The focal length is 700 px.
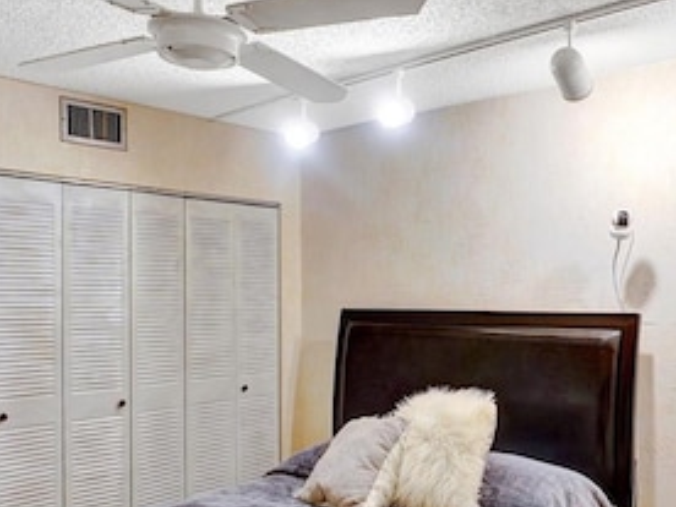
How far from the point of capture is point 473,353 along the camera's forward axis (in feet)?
10.5

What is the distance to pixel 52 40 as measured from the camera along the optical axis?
2.83 m

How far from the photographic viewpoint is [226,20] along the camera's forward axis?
1.75m

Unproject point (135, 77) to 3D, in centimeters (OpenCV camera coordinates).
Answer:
(-85, -77, 327)

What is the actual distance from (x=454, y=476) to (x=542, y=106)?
1.74 metres

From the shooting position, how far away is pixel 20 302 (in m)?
3.36

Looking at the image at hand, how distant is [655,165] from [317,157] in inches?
83.1

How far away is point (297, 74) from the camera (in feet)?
6.92

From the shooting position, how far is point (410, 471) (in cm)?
259

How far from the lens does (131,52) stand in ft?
6.44

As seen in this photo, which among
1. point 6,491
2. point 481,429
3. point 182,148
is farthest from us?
point 182,148

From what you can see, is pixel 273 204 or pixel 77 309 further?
pixel 273 204

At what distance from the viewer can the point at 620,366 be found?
107 inches

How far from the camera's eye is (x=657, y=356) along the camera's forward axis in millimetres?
2720

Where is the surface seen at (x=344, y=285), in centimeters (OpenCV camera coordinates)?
(6, 19, 411)

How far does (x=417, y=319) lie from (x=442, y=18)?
5.37 ft

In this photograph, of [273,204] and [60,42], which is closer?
[60,42]

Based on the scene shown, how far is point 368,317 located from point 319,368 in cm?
62

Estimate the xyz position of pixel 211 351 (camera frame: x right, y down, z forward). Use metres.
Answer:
(-0.65, 0.54, 3.97)

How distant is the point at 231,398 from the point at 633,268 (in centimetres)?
231

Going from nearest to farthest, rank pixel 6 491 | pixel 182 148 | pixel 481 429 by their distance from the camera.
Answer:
pixel 481 429
pixel 6 491
pixel 182 148

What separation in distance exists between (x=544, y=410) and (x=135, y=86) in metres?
2.35

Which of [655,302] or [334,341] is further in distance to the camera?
[334,341]
